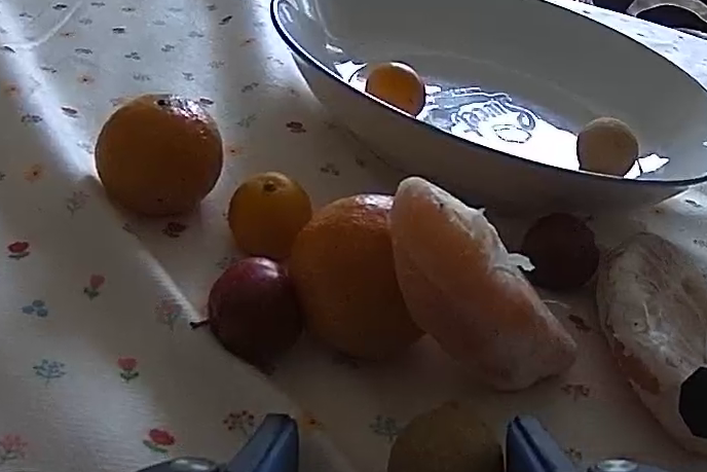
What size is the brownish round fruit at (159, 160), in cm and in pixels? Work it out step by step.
Actual size ≈ 3.6 cm
Edge pixels: (159, 95), (159, 215)
Apparent size = 215 − 95 = 120 px
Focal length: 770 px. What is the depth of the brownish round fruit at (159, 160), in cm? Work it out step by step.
Distance = focal length × actual size / apparent size = 770 × 3.6 / 120 = 23.1 cm
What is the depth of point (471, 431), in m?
0.161
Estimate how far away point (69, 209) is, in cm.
21.3
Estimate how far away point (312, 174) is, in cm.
25.9
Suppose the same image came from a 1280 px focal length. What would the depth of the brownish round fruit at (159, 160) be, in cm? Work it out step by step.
Distance = focal length × actual size / apparent size = 1280 × 3.6 / 120 = 38.4 cm
